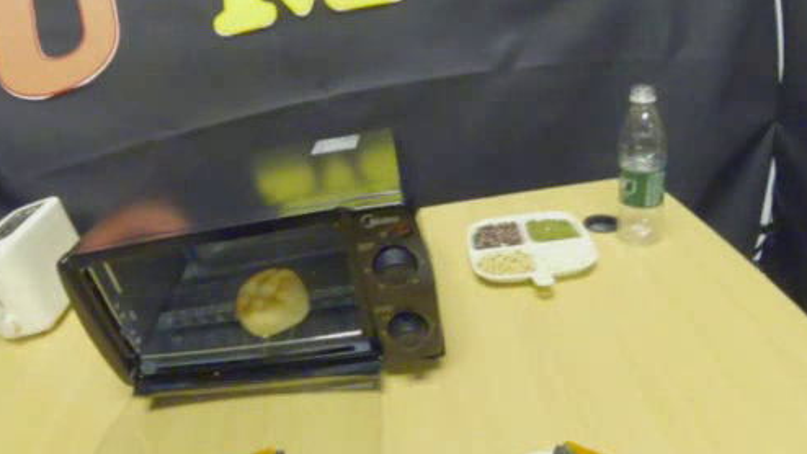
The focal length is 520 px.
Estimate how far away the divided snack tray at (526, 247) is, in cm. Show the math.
Actual size ~ 15.9 cm
Edge pixels: (469, 255), (594, 244)
Size in pixels = sqrt((594 - 469)**2 + (255 - 244)**2) = 125 px
Depth = focal length * actual size / size in pixels = 520 * 15.9 / 125 = 66.1 cm
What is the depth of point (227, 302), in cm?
54.2
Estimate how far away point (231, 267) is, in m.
0.605
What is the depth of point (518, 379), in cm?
46.4
